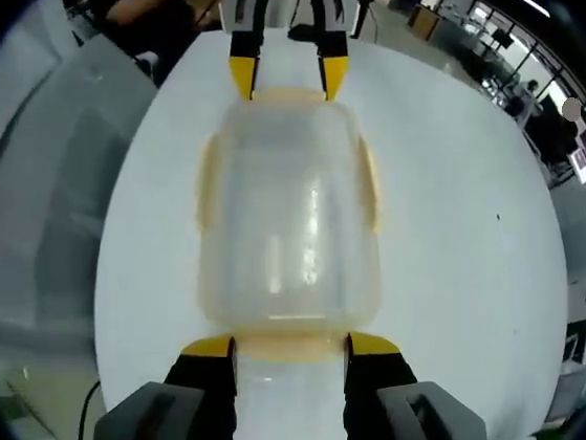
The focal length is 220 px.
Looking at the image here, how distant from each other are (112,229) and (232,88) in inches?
10.24

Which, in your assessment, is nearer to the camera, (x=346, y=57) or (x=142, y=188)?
(x=346, y=57)

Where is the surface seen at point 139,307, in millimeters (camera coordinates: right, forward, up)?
(-154, 172, -87)

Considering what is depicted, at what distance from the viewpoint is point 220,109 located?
10.61 inches

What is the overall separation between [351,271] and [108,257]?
0.26m

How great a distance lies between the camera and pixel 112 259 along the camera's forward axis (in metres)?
0.18

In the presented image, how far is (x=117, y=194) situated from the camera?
0.21 meters

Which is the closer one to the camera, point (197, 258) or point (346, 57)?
point (346, 57)

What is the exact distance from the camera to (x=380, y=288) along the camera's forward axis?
0.20 m

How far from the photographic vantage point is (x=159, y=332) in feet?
0.55

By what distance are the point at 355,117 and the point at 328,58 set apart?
0.553 ft

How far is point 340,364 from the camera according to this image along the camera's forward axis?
0.18 m

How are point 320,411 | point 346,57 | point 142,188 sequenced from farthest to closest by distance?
point 142,188 → point 320,411 → point 346,57

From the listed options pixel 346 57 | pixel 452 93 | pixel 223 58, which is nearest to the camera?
pixel 346 57

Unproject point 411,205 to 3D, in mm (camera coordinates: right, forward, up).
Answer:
(147, 248, 19)

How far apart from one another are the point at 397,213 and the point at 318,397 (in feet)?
0.72

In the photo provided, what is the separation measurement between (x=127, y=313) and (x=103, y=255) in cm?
7.6

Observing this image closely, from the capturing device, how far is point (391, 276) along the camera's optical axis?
21.3 cm

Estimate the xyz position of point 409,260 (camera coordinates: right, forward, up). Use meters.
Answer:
(0.131, 0.222, -0.044)

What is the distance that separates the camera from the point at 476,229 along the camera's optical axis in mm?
253

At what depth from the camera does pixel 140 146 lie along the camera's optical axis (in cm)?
23.7

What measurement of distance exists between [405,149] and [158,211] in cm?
33.0
